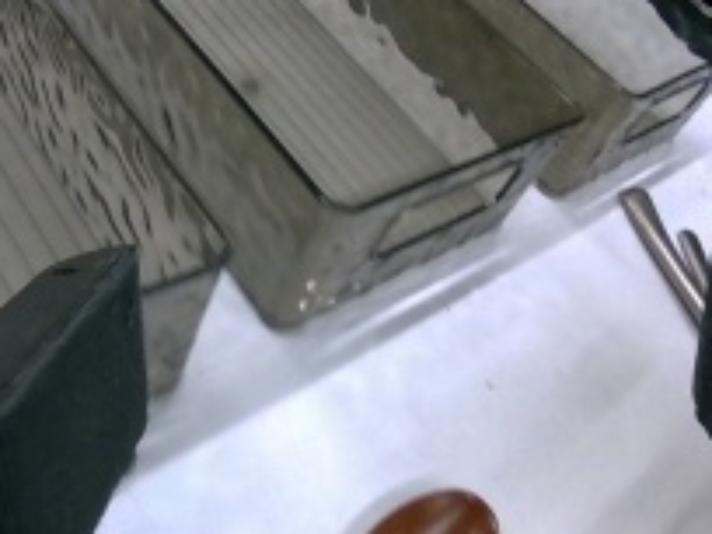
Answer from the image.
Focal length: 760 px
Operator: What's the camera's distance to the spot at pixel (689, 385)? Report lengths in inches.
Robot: 14.3 inches
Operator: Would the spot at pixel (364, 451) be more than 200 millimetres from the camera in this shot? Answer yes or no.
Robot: Yes
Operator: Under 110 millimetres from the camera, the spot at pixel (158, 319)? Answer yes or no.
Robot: No
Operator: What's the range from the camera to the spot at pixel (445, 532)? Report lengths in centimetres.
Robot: 25.4 centimetres
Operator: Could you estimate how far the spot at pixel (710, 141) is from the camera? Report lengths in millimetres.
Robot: 515 millimetres
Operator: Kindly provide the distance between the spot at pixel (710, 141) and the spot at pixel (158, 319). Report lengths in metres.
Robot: 0.434 metres
